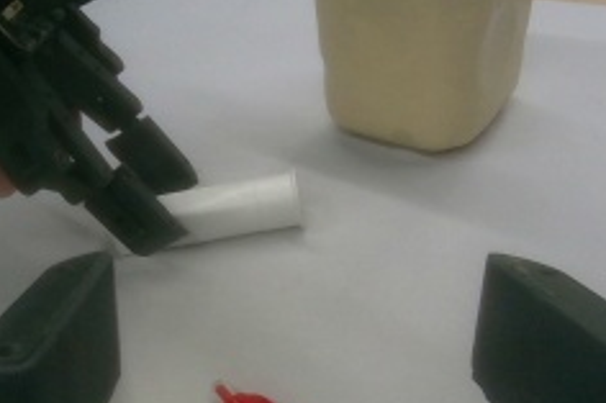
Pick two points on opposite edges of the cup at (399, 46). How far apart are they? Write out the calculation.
True size ≈ 9.8 cm
Endpoints: (319, 46), (522, 46)
Size in pixels = 522 − 319 = 203 px
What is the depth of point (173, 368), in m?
0.212
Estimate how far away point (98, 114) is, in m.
0.255
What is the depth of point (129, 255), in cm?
26.6
